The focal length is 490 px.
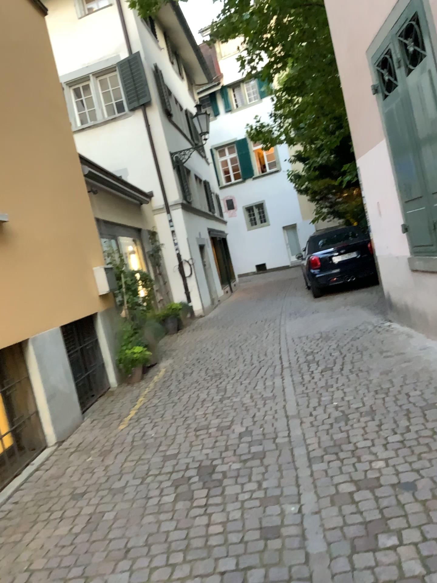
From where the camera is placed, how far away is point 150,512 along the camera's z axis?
2777 millimetres

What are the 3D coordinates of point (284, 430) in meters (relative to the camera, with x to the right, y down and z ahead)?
(0.49, 1.07, 3.58)

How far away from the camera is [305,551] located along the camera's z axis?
2.15 m

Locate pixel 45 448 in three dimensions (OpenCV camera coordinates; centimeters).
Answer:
(-152, 145, 432)

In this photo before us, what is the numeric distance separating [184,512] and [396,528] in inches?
44.3

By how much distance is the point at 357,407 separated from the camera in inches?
144

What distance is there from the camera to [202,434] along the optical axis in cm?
386

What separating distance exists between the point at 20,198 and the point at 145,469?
111 inches

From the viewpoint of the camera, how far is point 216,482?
2.98m

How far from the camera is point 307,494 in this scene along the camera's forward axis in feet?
8.59

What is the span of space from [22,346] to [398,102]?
3.99 m

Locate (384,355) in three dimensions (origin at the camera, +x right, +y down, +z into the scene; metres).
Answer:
(1.66, 0.70, 4.85)

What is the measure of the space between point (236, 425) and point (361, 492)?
1498mm

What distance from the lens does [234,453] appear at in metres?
3.37

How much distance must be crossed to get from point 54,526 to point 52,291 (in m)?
2.53

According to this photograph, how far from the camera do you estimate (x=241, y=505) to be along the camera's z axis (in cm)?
265

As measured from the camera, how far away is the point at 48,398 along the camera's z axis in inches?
173
